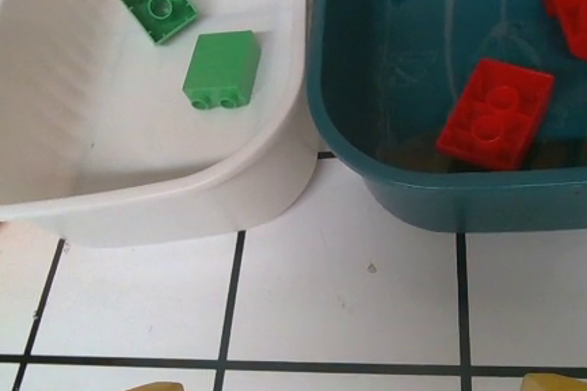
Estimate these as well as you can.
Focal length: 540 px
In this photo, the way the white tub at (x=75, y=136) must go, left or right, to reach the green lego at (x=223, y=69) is right.
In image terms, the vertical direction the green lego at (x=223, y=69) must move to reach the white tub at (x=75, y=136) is down.
